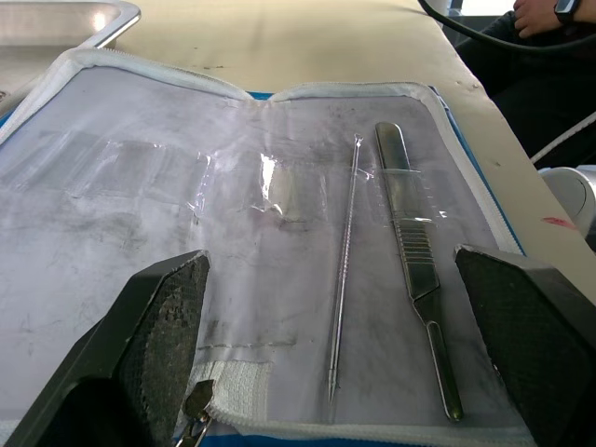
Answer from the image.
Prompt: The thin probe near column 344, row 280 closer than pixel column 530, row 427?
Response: Nope

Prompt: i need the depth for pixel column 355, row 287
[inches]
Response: It's 4.0in away.

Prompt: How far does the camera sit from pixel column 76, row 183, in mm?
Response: About 121mm.

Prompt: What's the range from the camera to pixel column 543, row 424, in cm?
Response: Roughly 6.6cm from the viewpoint.

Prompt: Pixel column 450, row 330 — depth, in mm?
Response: Looks like 91mm.

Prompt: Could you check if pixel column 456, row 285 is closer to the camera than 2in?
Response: Nope

